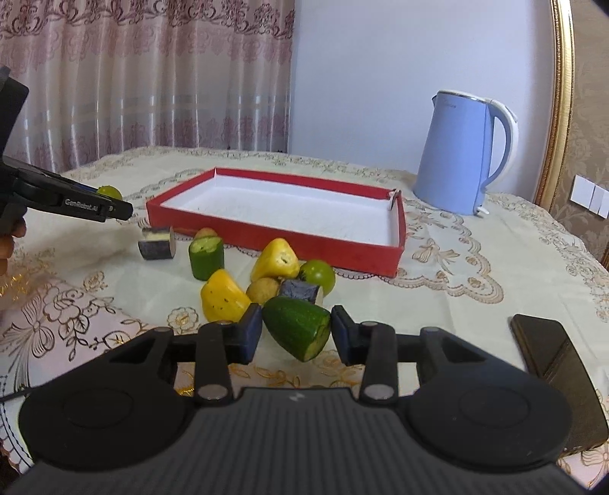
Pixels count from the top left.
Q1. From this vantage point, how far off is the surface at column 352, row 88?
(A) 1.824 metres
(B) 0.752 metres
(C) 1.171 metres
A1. C

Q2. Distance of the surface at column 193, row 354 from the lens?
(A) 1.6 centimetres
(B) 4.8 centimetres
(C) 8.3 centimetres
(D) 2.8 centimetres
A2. C

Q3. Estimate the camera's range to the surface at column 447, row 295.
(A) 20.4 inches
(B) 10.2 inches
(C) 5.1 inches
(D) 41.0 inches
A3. B

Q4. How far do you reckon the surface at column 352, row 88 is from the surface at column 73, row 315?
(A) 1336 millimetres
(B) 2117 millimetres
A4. A

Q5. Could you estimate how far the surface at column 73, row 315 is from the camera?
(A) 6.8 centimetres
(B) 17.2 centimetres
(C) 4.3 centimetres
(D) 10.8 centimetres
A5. B

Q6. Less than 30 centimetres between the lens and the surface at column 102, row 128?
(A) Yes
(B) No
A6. B

